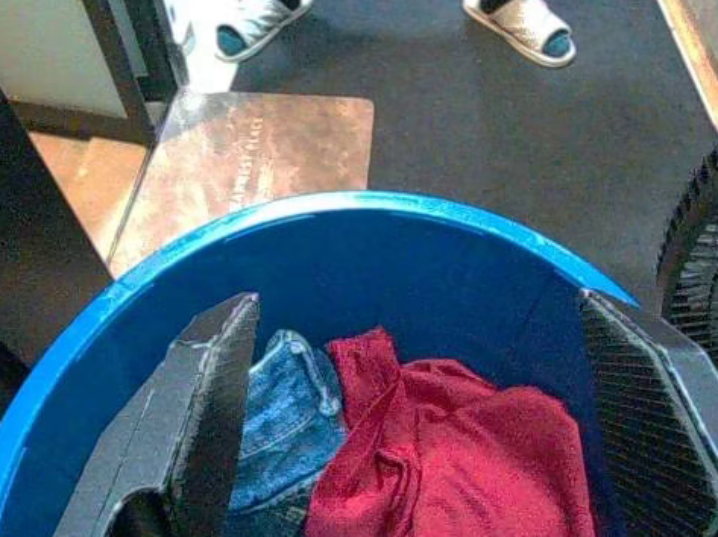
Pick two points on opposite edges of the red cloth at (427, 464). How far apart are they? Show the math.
True size ≈ 13.6 cm
Endpoints: (328, 464), (582, 464)
Size in the image = 582 − 328 = 254 px
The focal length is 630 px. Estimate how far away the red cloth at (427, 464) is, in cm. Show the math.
Distance from the camera = focal length × true size ÷ size in the image = 630 × 13.6 ÷ 254 = 33.7 cm
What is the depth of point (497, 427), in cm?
36.7
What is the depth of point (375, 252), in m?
0.353
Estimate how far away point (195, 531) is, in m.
0.079
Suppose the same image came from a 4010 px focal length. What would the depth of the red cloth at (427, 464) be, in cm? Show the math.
Distance from the camera = focal length × true size ÷ size in the image = 4010 × 13.6 ÷ 254 = 214.7 cm
